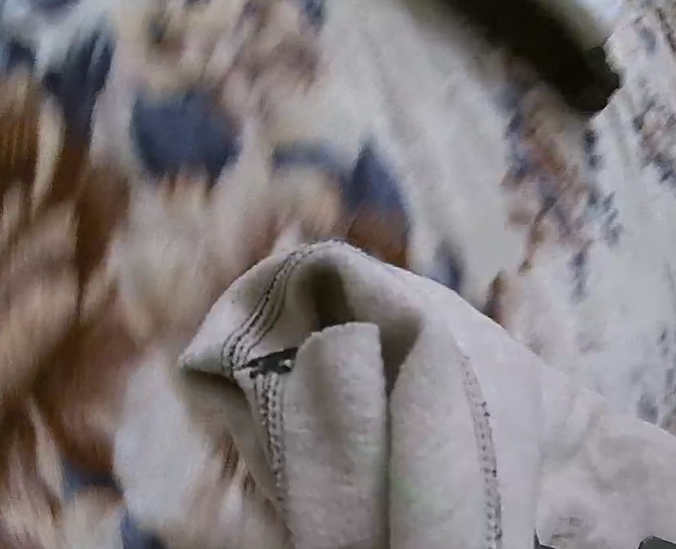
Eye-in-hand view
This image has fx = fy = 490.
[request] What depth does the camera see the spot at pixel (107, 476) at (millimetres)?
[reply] About 152 mm
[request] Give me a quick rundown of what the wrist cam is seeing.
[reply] A pale, off-white piece of fabric with dark stitched seams is folded up in the lower part of the view. Behind it is a light cloth with a brown, tan and blue-grey pattern. A dark elongated object shows at the top right.
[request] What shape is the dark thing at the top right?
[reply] Long band with a rounded end.
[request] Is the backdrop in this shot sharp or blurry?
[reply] Mostly blurry, especially on the left.
